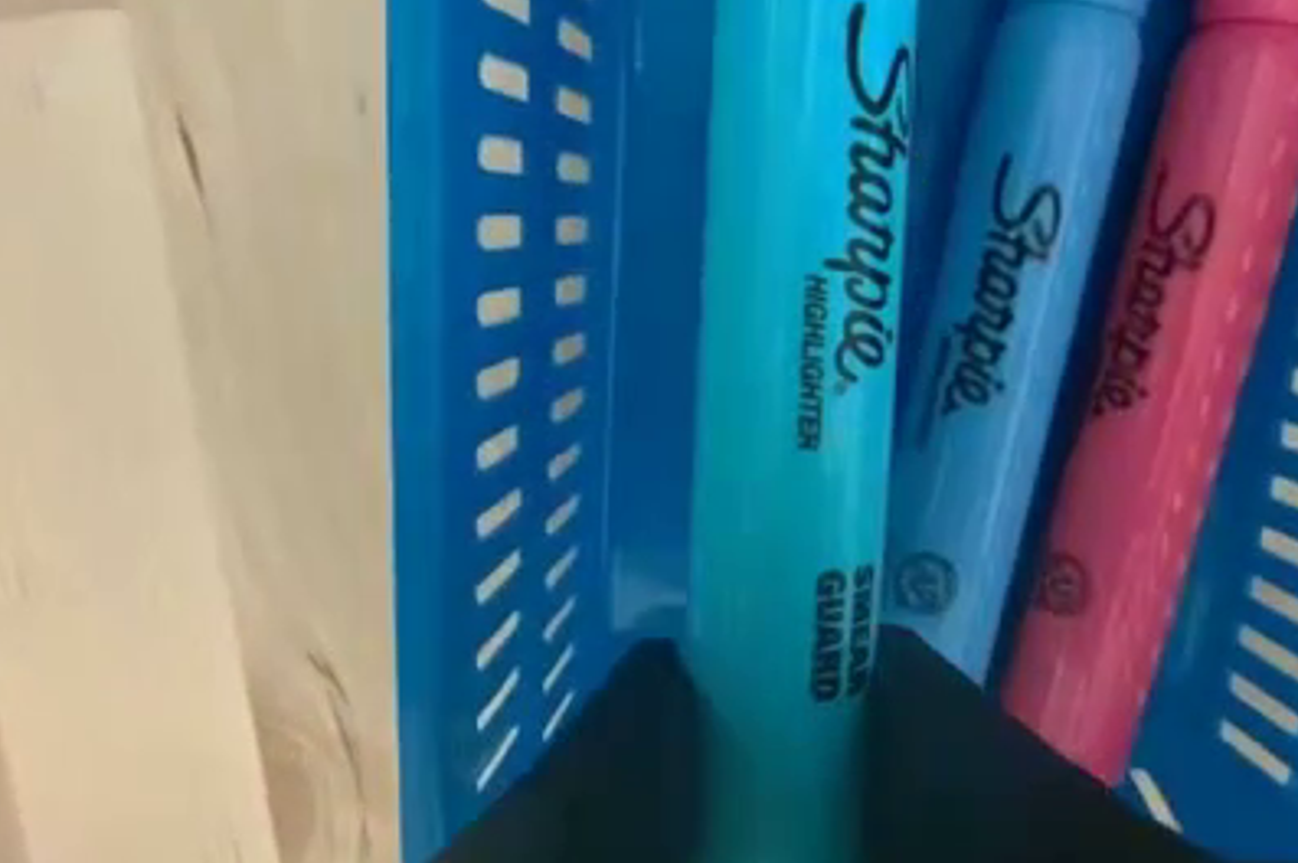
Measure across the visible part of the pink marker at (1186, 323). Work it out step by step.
True span ≈ 1.6 cm
Endpoints: (1112, 301), (1249, 343)
Span in the image = √((1249 - 1112)² + (343 - 301)²) = 143 px
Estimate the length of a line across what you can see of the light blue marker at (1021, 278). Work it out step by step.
True span ≈ 1.6 cm
Endpoints: (947, 260), (1080, 293)
Span in the image = √((1080 - 947)² + (293 - 260)²) = 137 px
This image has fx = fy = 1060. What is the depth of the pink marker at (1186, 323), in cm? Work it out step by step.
Depth = focal length × true span / span in the image = 1060 × 1.6 / 143 = 11.9 cm
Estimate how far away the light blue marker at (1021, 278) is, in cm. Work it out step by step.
Depth = focal length × true span / span in the image = 1060 × 1.6 / 137 = 12.4 cm
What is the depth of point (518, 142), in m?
0.102
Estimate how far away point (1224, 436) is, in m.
0.129
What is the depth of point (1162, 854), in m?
0.063
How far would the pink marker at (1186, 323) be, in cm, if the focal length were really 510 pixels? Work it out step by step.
Depth = focal length × true span / span in the image = 510 × 1.6 / 143 = 5.7 cm
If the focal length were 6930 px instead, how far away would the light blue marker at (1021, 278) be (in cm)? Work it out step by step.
Depth = focal length × true span / span in the image = 6930 × 1.6 / 137 = 80.9 cm
